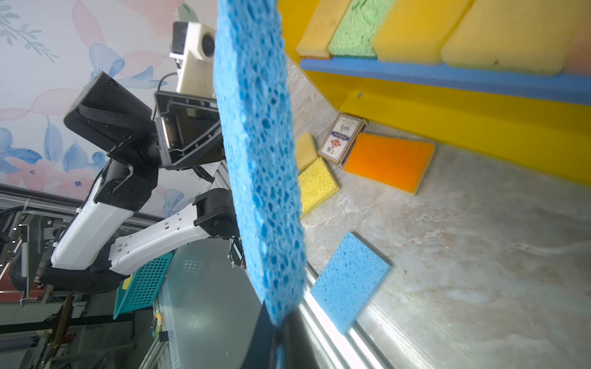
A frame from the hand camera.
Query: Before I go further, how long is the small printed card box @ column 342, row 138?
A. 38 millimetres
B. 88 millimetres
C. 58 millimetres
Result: B
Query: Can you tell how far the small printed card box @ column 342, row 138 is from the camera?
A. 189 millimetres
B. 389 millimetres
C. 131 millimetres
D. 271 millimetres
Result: B
